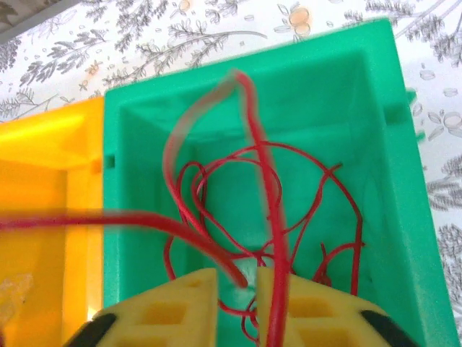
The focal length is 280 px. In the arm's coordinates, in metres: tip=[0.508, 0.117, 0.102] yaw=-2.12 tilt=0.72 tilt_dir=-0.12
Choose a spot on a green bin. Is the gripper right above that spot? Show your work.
Green bin: at (390, 144)
Going straight down, the gripper lands at: (281, 259)
Gap right in the image ~ 0.051 m
Gap up in the image ~ 0.042 m
Image right, in the arm's axes = (cos(yaw), sin(yaw)) = (cos(-2.12), sin(-2.12)) = (-0.522, -0.853)
Image up, in the arm's axes = (-sin(yaw), cos(yaw)) = (0.853, -0.522)
Move = gap right * image right + gap up * image up = 0.051 * (-0.522, -0.853) + 0.042 * (0.853, -0.522) = (0.009, -0.065) m
New position = tip + move = (0.508, 0.117) + (0.009, -0.065) = (0.517, 0.052) m
Length of the move = sqrt(0.009**2 + (-0.065)**2) = 0.066 m
Lined up (within 0.02 m)? 0.066 >= 0.02, so no
